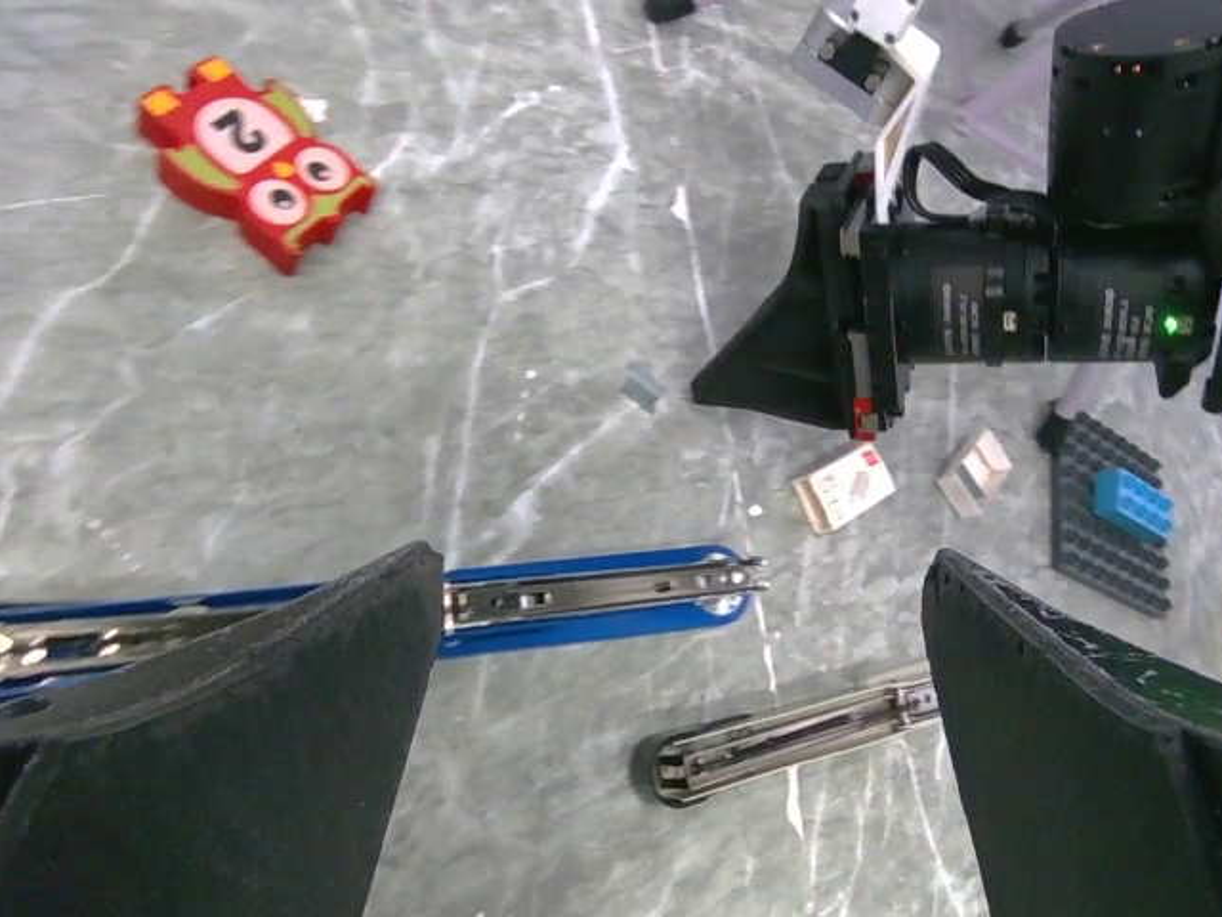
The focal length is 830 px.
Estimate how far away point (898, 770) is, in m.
0.42
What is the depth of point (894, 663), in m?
0.44
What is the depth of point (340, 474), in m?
0.30
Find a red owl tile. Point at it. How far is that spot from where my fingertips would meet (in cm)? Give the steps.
Where the fingertips would meet: at (680, 560), depth ~ 14.9 cm
Red owl tile: at (252, 170), depth ~ 29.3 cm
Forward = object depth - fingertip depth = 29.3 - 14.9 = 14.4 cm
Right of the fingertips ~ -15.9 cm
Down from the fingertips ~ -12.2 cm
Distance = sqrt(forward**2 + right**2 + down**2) = sqrt(14.4**2 + (-15.9)**2 + (-12.2)**2) = 24.7 cm
